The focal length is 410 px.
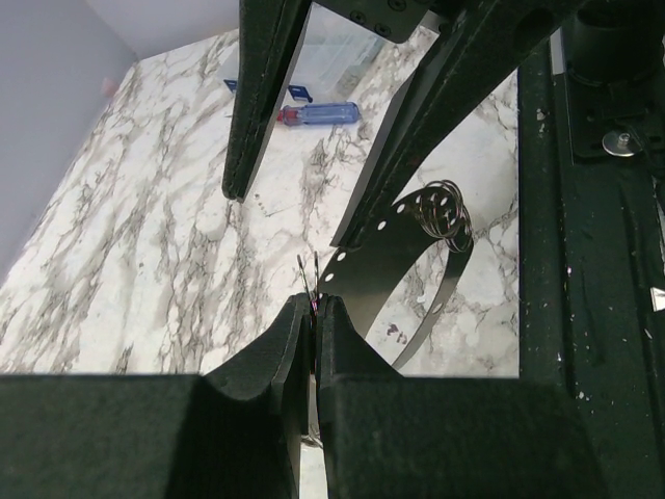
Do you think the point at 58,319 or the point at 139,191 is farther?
the point at 139,191

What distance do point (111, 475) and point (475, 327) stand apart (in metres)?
0.30

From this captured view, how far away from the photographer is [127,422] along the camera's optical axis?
32 mm

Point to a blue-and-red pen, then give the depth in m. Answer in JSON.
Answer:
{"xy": [317, 112], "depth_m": 0.470}

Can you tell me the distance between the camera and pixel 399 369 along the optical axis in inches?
12.05

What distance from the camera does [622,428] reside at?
0.787 feet

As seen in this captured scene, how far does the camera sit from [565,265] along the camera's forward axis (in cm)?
30.1

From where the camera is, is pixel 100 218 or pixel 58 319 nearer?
pixel 58 319

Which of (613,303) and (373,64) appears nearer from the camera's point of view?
(613,303)

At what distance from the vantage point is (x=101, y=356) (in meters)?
0.44

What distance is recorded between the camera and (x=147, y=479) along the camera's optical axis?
3.0cm

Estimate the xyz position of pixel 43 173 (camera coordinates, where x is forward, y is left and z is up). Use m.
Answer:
(0.666, 0.485, 0.135)

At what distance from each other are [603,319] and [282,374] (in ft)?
0.89

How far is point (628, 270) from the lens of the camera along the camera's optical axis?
10.99 inches

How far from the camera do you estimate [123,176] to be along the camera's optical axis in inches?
23.87

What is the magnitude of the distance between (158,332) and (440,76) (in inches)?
15.92

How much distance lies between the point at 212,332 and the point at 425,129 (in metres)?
0.34

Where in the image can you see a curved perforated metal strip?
(400, 244)

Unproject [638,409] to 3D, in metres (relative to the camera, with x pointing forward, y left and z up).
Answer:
(0.241, -0.181, -0.093)
